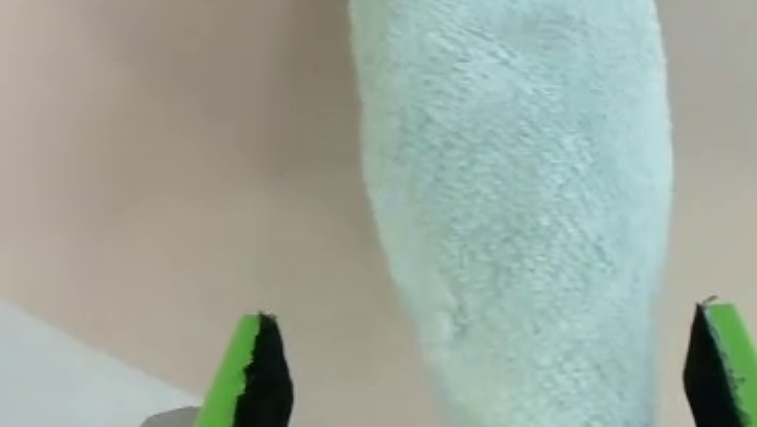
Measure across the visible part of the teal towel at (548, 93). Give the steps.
Physical size ~ 6.1 cm
Edge pixels: (363, 109), (663, 84)
Size in the image = sqrt((663 - 363)**2 + (109 - 84)**2) = 301 px
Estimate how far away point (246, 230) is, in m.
0.290
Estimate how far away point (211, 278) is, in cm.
29.8
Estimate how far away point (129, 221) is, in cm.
28.5
